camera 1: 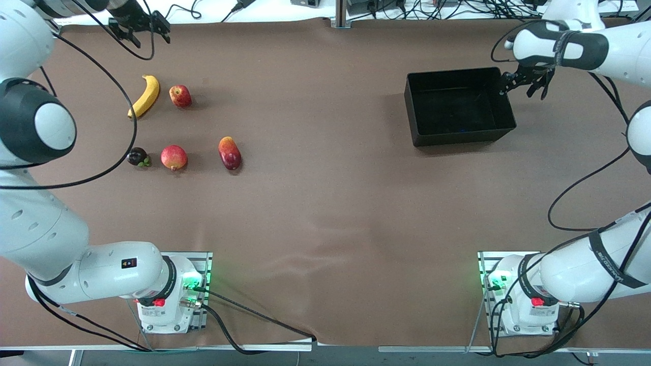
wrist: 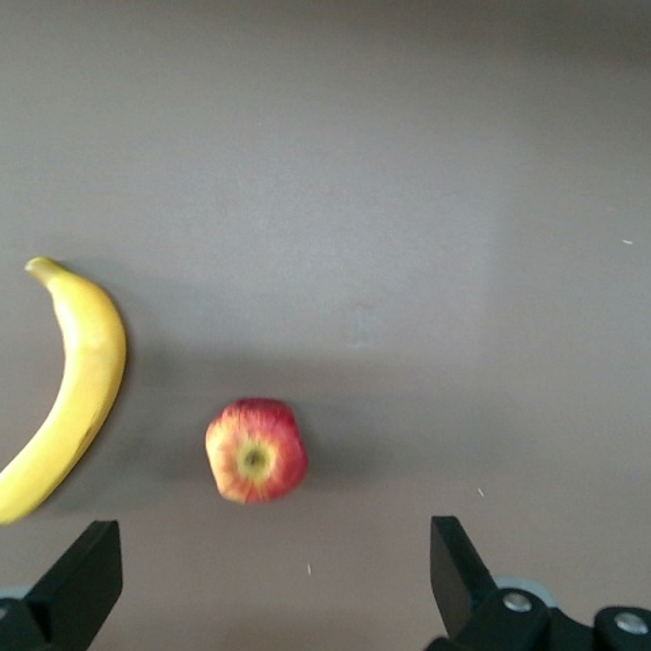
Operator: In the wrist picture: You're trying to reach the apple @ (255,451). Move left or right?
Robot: left
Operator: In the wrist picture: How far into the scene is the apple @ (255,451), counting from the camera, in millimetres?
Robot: 346
